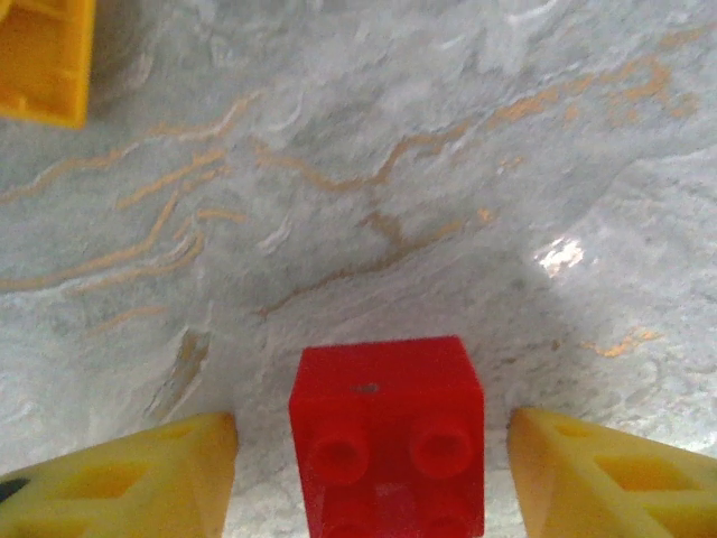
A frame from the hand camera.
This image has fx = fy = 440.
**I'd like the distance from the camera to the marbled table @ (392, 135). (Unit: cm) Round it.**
8 cm

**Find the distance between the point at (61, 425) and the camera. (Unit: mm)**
94 mm

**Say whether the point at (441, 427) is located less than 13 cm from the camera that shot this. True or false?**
true

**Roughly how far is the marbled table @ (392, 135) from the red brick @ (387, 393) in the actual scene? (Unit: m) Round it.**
0.04 m

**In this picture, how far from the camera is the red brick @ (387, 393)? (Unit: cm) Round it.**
7 cm

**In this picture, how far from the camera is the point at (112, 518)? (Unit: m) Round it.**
0.06 m

